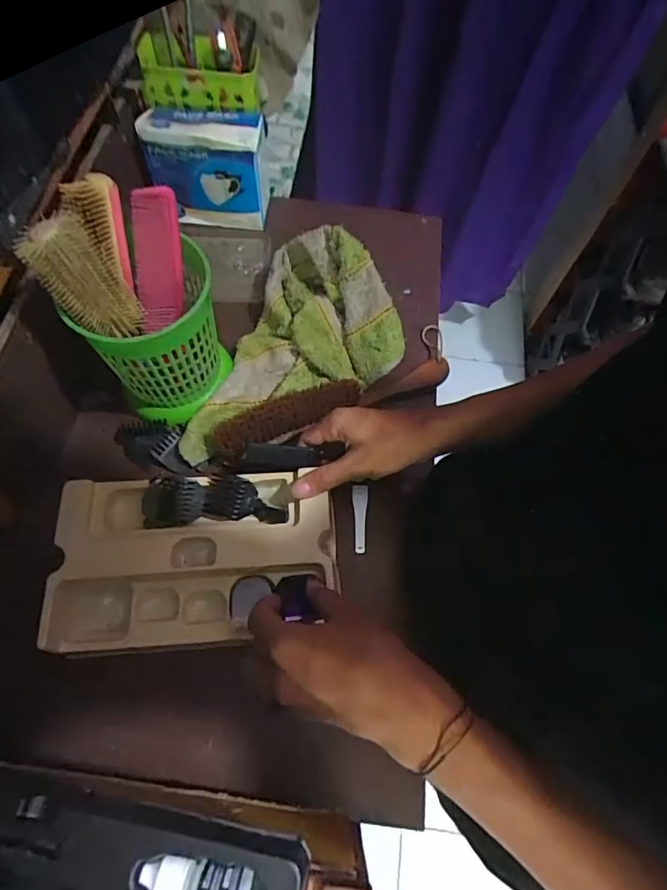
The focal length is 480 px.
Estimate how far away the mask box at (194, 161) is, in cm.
58.2
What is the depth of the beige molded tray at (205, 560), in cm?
40.7
